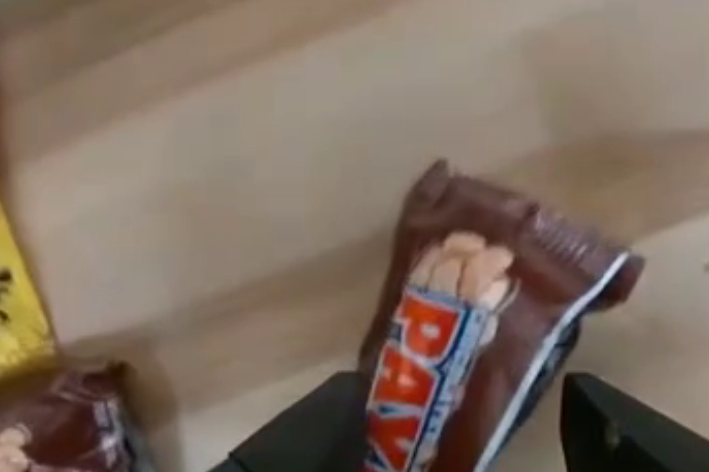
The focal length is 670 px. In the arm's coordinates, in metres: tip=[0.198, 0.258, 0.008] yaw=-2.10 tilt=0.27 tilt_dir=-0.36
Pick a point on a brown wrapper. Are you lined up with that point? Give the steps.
Brown wrapper: pixel (40, 458)
Where the gripper would land: (471, 408)
Offset right in the picture ~ -0.076 m
Offset up in the picture ~ -0.011 m
Picture right, in the arm's axes = (cos(yaw), sin(yaw)) = (cos(-2.10), sin(-2.10)) = (-0.505, -0.863)
Picture up, in the arm's axes = (-sin(yaw), cos(yaw)) = (0.863, -0.505)
Move = offset right * picture right + offset up * picture up = -0.076 * (-0.505, -0.863) + (-0.011) * (0.863, -0.505) = (0.029, 0.071) m
Goal = tip + move = (0.198, 0.258) + (0.029, 0.071) = (0.227, 0.329) m
Distance to move = sqrt(0.029**2 + 0.071**2) = 0.077 m
Lined up (within 0.02 m)? 0.077 >= 0.02, so no
